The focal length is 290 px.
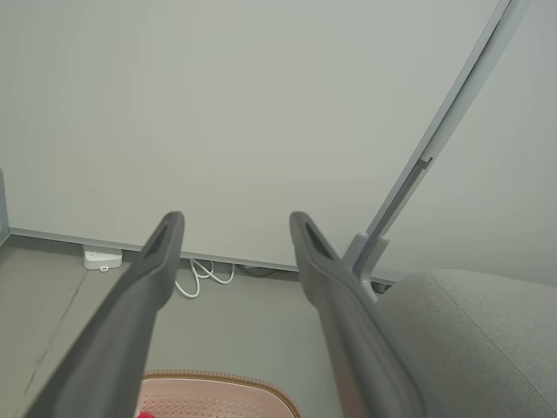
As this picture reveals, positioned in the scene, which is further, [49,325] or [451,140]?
[451,140]

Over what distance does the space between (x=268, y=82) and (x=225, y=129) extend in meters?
0.134

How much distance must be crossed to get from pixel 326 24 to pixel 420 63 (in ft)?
0.788

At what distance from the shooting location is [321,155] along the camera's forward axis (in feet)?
2.315

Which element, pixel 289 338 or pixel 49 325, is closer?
pixel 49 325

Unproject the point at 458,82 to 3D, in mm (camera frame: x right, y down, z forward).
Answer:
(425, -300, 693)

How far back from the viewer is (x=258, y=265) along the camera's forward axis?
2.773ft

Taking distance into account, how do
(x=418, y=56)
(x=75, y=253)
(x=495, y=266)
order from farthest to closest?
1. (x=495, y=266)
2. (x=75, y=253)
3. (x=418, y=56)

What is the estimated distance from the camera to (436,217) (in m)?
0.915

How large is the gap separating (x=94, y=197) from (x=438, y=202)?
93.9cm

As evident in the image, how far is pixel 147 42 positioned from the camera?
48.9cm

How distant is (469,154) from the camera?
810mm

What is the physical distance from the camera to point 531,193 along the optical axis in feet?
3.101

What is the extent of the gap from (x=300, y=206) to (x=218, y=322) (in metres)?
0.365

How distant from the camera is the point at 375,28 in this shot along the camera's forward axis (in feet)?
1.909

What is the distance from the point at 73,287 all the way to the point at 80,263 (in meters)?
0.080

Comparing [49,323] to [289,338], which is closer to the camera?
[49,323]

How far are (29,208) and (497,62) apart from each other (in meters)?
1.149

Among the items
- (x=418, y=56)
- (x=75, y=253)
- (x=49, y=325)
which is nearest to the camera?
(x=49, y=325)

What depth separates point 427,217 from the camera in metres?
0.908

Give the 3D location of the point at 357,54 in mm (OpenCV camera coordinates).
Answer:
(167, -325, 601)

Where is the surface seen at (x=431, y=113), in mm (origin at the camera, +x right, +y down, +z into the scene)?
(374, -234, 720)

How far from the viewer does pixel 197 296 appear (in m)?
0.749
